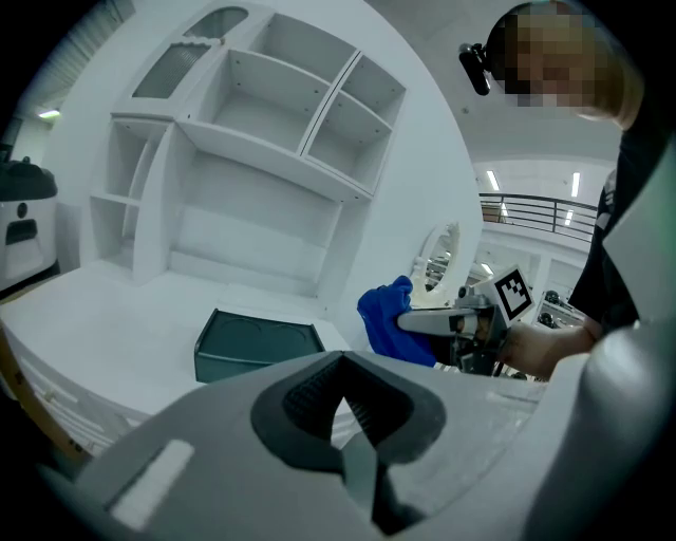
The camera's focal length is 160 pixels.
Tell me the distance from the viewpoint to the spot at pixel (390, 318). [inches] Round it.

8 in

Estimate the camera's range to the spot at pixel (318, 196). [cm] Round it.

71 cm

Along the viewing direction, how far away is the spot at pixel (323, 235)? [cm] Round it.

77 cm

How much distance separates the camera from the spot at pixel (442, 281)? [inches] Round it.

52 in

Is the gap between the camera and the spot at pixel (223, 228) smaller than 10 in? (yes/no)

no

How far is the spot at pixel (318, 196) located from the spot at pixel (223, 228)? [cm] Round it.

45 cm

